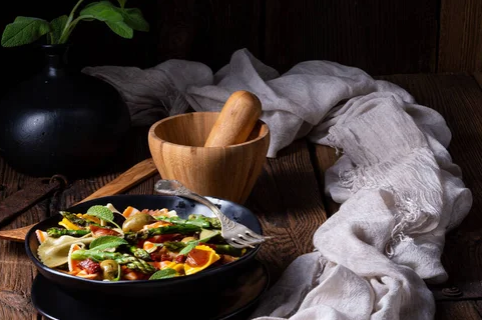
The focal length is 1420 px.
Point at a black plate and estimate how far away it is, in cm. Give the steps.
Pixel: (151, 315)
Endpoints: (37, 311), (258, 299)
Apparent size = √((258 − 37)² + (311 − 299)²) = 221 px
True size ≈ 21.2 cm
Depth = focal length × true size ÷ apparent size = 1420 × 21.2 ÷ 221 = 136.2 cm
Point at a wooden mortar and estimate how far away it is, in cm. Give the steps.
Pixel: (210, 150)
Endpoints: (152, 157), (269, 140)
Apparent size = √((269 − 152)² + (157 − 140)²) = 118 px
True size ≈ 13.2 cm
Depth = focal length × true size ÷ apparent size = 1420 × 13.2 ÷ 118 = 158.8 cm
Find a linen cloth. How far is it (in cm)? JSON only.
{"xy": [309, 294], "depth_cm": 137.1}
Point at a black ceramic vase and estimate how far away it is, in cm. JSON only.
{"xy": [60, 121], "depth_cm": 169.5}
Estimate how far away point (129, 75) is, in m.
1.95
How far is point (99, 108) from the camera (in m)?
1.72
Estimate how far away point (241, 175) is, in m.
1.59
